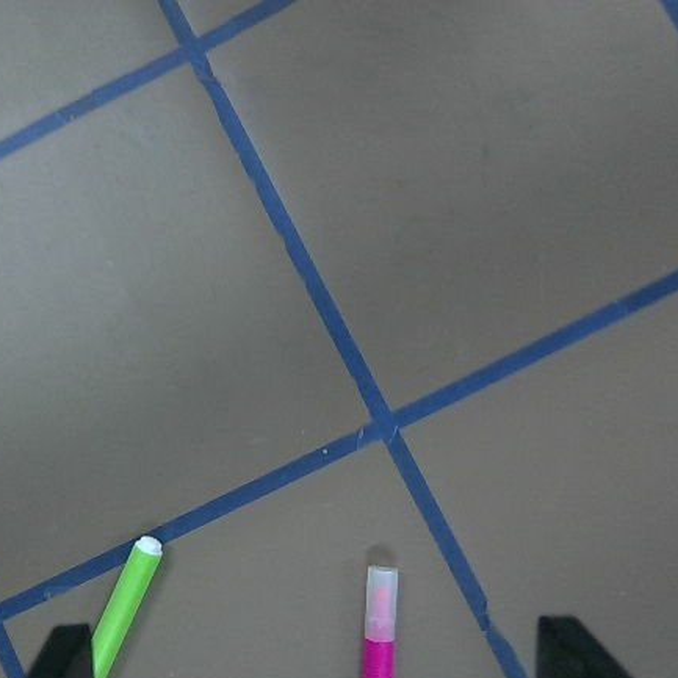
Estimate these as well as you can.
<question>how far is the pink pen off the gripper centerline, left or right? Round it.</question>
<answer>Right by 5 cm</answer>
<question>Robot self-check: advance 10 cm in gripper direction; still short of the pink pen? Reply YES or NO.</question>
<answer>YES</answer>
